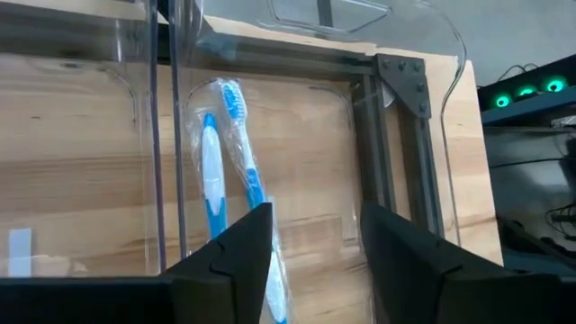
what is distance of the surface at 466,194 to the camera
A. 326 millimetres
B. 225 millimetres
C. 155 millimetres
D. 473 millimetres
A. 326 millimetres
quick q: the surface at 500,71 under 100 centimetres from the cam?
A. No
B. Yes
A. No
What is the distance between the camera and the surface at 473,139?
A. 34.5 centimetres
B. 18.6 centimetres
A. 34.5 centimetres
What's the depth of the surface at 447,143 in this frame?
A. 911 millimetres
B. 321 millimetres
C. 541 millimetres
B. 321 millimetres
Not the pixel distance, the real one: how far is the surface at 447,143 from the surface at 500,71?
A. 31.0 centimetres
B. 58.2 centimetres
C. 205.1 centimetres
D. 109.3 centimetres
C. 205.1 centimetres
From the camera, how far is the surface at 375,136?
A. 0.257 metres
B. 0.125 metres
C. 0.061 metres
A. 0.257 metres
